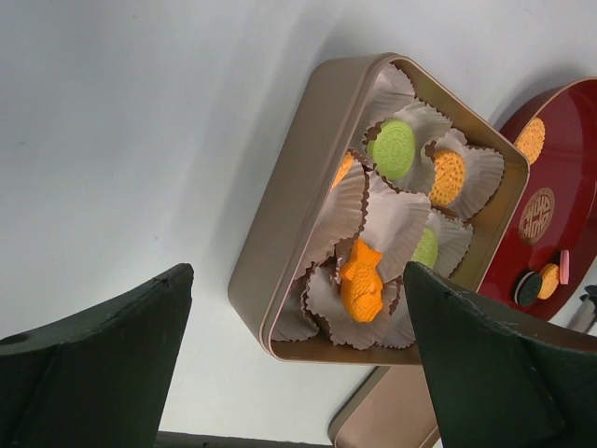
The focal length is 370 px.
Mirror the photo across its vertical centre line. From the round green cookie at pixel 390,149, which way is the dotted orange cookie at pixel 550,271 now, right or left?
left
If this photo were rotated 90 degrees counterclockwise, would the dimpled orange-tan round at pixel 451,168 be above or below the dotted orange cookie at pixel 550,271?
below
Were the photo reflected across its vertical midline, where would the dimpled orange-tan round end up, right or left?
left
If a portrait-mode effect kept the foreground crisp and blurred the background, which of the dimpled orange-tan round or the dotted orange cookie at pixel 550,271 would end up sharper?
the dimpled orange-tan round
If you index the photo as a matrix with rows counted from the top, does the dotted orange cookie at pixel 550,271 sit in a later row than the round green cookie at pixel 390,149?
yes
